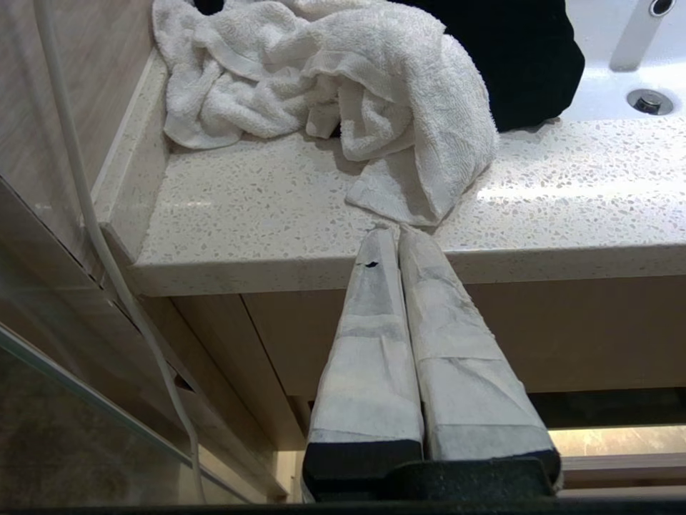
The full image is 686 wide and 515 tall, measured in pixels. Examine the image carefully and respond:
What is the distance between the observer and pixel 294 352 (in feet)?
1.64

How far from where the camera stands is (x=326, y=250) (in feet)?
1.02

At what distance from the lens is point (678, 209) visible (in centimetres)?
32.2

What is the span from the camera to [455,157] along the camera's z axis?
30.6cm

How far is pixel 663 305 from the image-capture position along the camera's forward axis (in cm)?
42.1

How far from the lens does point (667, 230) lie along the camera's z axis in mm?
311

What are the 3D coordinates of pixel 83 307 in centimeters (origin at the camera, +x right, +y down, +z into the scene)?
(-17.5, 3.4, 31.3)

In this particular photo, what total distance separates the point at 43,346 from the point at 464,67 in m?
0.33

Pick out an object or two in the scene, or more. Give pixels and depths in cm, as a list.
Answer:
- light-wood drawer rail [676,465]: 65.7 cm

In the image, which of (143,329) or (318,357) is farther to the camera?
(318,357)

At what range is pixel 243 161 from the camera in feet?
1.21

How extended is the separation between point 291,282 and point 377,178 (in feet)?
0.32

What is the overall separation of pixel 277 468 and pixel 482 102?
75.2 cm

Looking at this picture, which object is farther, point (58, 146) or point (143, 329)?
point (143, 329)

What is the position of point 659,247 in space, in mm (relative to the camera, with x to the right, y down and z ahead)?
(215, -7, 306)

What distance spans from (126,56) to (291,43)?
0.12 metres

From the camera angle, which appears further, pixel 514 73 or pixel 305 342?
pixel 305 342

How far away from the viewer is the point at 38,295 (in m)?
0.29
